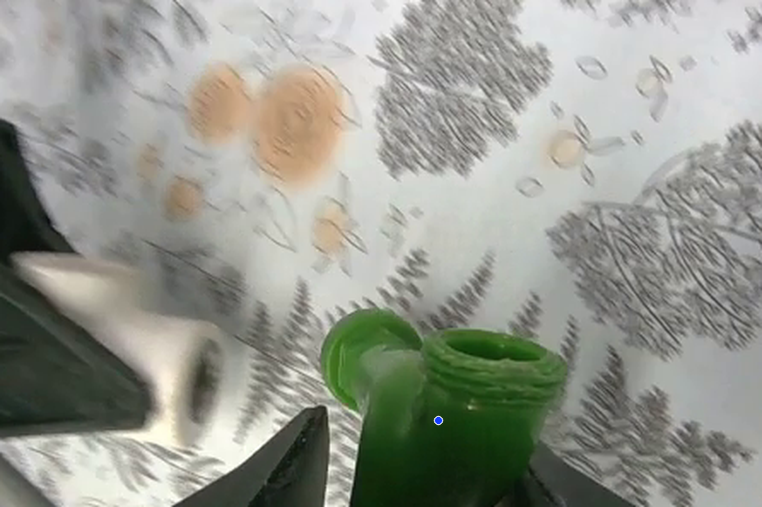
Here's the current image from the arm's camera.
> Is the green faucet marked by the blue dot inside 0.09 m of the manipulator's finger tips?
yes
